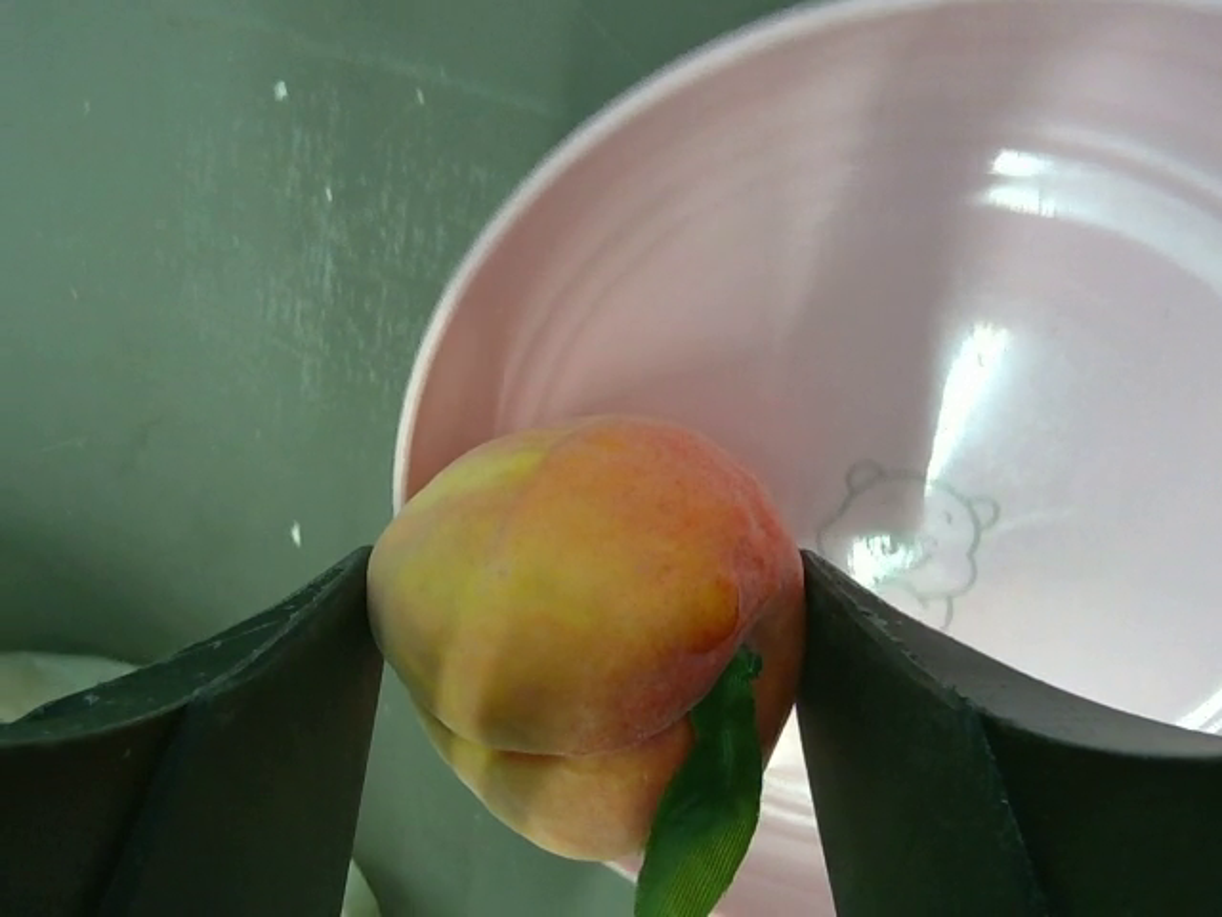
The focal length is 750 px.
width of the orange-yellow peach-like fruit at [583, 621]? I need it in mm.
Somewhere near 66 millimeters.

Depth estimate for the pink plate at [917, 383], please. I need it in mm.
The camera is 138 millimeters from the pink plate at [917, 383].

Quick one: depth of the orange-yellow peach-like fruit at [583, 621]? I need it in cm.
Depth: 9.9 centimeters.

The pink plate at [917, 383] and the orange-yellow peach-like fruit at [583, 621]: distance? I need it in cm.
Around 8.1 centimeters, point to point.

